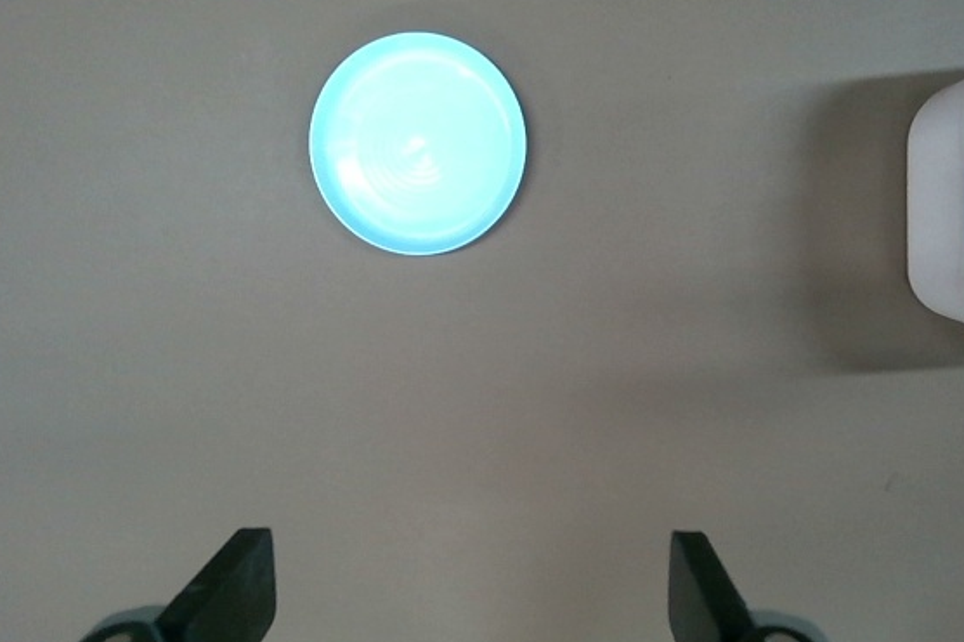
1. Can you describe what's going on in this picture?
A camera looks down on a plain grey-brown surface with a bright light blue round dish near the top. A white object with rounded corners is partly in view at the right edge and casts a shadow. Two dark gripper fingers poke in from the bottom.
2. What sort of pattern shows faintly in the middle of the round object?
Faint concentric rings
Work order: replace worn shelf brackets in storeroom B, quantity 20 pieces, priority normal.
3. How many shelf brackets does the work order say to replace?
20 pieces
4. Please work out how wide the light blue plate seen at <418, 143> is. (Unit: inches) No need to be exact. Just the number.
7
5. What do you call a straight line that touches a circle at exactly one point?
A tangent
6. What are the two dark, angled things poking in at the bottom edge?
The gripper's fingers
